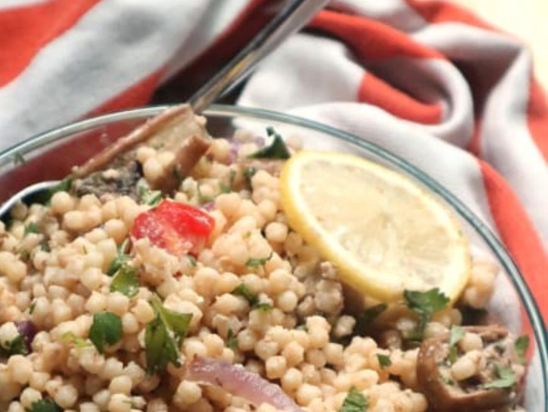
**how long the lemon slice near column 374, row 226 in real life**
approx. 5.6 centimetres

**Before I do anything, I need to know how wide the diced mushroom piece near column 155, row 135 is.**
approx. 1.9 centimetres

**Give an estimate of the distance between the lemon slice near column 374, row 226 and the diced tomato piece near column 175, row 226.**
approx. 5.5 centimetres

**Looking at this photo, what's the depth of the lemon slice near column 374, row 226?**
approx. 54.0 centimetres

